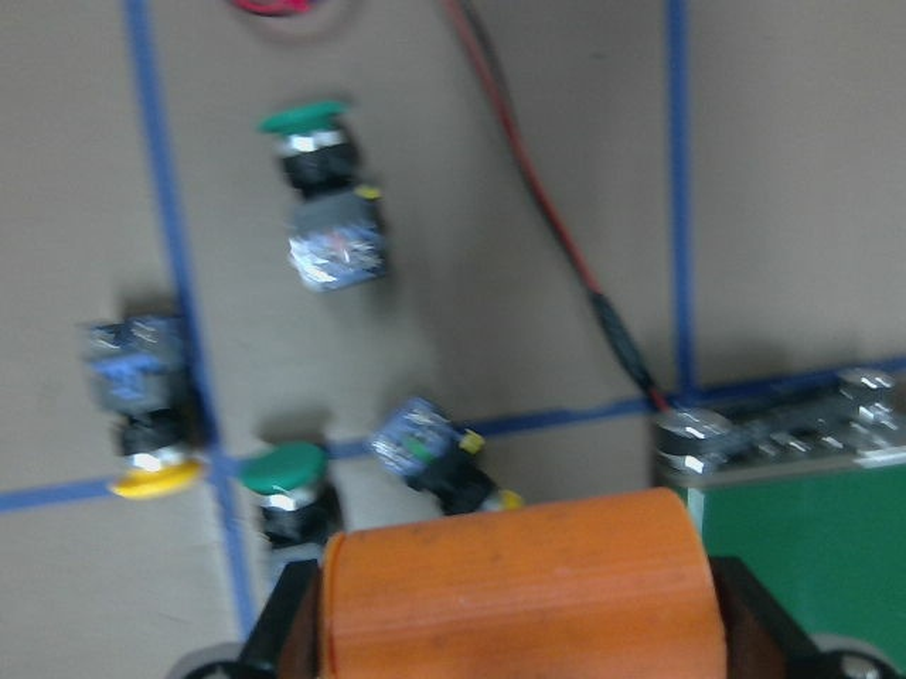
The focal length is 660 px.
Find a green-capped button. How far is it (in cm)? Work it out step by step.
Pixel: (288, 467)
Opposite edges: (243, 482), (326, 454)
Size in pixels = √((326 − 243)² + (482 − 454)²) = 88 px
Real size ≈ 3.8 cm
Depth = focal length × real size ÷ size in pixels = 660 × 3.8 ÷ 88 = 28.5 cm
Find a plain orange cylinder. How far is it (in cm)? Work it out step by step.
Pixel: (586, 587)
Opposite edges: (323, 584), (711, 584)
Size in pixels = 711 − 323 = 388 px
Real size ≈ 7.7 cm
Depth = focal length × real size ÷ size in pixels = 660 × 7.7 ÷ 388 = 13.1 cm
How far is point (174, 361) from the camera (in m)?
0.293
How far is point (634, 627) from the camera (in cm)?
12.6
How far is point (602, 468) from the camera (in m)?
0.347
